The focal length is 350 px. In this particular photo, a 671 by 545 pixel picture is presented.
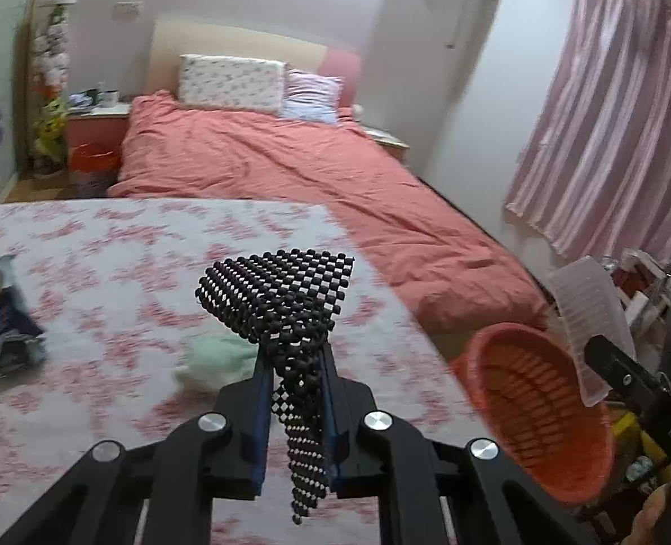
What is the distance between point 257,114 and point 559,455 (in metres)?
2.109

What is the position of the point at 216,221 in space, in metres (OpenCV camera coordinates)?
(-0.148, -0.064, 0.413)

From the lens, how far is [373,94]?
8.336 ft

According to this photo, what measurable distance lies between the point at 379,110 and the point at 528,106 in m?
1.266

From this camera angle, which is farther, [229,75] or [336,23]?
[336,23]

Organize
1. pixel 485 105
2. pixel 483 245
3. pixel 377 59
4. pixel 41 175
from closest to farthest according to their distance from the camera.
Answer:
pixel 483 245 → pixel 41 175 → pixel 377 59 → pixel 485 105

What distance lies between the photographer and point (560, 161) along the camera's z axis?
80.11 inches

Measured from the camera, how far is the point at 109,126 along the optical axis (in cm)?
151.9

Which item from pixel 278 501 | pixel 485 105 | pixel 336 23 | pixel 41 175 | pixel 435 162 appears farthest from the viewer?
pixel 435 162

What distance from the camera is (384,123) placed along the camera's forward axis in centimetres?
275.7

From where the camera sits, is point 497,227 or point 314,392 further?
point 497,227

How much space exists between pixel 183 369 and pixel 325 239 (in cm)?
28.4

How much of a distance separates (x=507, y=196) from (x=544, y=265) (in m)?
0.613

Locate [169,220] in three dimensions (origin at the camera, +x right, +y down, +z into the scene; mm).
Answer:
(-199, -64, 383)

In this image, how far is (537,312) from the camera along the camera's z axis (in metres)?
1.174

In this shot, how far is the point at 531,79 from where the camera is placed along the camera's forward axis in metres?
2.166

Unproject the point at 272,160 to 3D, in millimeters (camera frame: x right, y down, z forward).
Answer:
(-259, -476, 1395)

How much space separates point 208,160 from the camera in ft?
3.863

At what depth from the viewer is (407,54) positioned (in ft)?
7.931

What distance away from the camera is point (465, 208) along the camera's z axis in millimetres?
2945

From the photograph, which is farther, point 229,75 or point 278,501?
point 229,75

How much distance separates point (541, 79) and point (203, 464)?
3079mm

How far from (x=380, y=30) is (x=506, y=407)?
2680 mm
